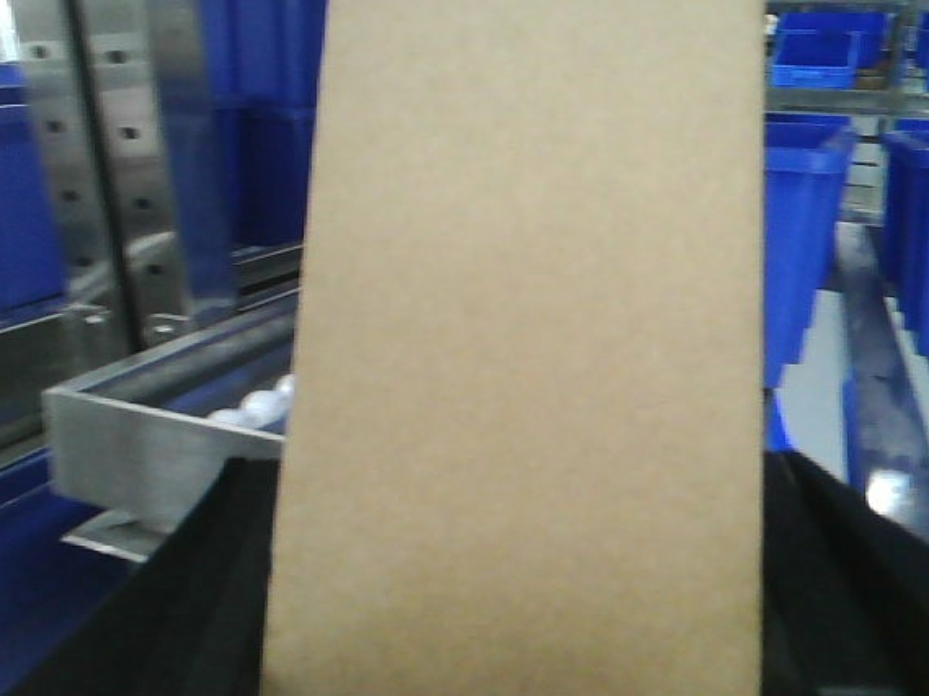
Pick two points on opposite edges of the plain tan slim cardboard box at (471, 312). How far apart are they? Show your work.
Actual size ~ 4.9 cm
Endpoints: (302, 312), (758, 314)
Size in the image = sqrt((758 - 302)**2 + (314 - 312)**2) = 456 px
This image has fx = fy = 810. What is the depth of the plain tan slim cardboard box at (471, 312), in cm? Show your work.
Distance from the camera = focal length * actual size / size in the image = 810 * 4.9 / 456 = 8.7 cm
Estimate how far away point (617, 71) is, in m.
0.088
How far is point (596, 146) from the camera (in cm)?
8.7
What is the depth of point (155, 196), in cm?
58.6
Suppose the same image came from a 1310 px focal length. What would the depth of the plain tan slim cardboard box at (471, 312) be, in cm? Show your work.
Distance from the camera = focal length * actual size / size in the image = 1310 * 4.9 / 456 = 14.1 cm
